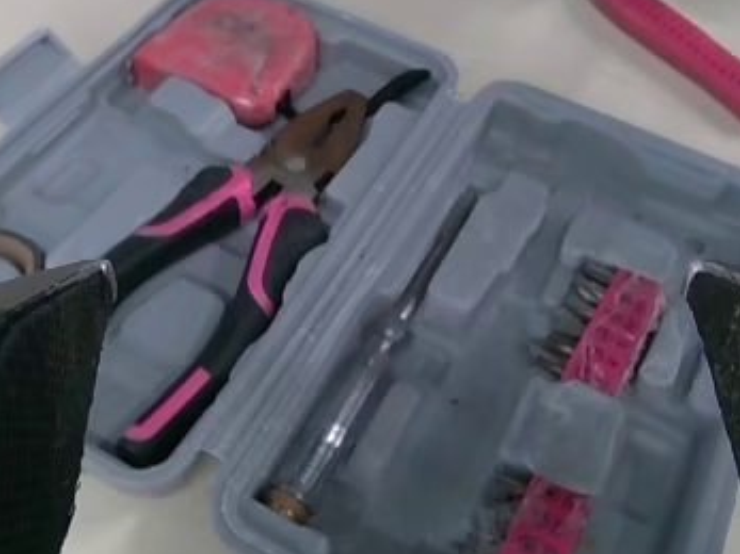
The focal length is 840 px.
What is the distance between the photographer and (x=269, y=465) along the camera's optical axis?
227 mm

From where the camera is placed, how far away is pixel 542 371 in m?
0.260

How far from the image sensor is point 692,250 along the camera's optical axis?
0.980ft

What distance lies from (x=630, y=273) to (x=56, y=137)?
0.653 ft

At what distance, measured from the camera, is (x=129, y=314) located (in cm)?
25.7

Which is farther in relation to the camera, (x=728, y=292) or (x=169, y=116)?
(x=169, y=116)

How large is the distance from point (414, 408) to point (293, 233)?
6.8cm

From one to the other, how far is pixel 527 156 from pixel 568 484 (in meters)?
0.127

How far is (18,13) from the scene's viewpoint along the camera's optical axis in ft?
1.119

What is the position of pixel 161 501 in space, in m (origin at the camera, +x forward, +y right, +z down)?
(0.231, -0.058, 0.062)

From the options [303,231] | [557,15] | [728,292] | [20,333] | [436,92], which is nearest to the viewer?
[20,333]

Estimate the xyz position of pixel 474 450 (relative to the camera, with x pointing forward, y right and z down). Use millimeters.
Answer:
(247, 30, 50)

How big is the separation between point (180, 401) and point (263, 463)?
0.029 metres

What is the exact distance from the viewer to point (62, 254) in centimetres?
26.3

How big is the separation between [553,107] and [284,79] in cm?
10.0

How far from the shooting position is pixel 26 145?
0.280 metres

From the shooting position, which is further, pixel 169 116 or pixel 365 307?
pixel 169 116

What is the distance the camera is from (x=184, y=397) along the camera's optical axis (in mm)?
233

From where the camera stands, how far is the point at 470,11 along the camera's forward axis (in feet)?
1.220

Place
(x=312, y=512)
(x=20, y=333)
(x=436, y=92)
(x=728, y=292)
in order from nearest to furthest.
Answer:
(x=20, y=333) < (x=728, y=292) < (x=312, y=512) < (x=436, y=92)

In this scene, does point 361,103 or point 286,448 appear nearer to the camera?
point 286,448

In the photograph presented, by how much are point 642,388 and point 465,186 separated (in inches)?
3.46

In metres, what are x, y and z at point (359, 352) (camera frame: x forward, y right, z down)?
(0.255, -0.004, 0.023)
